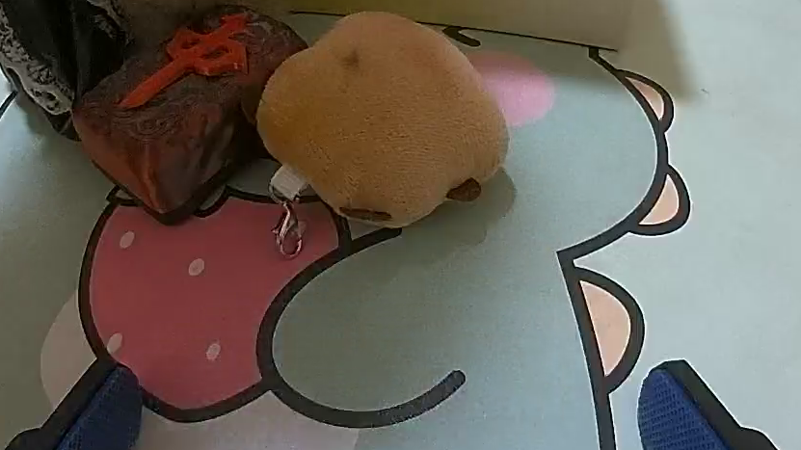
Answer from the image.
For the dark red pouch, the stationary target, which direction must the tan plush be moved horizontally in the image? Left
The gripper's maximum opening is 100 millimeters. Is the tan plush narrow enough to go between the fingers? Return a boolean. True
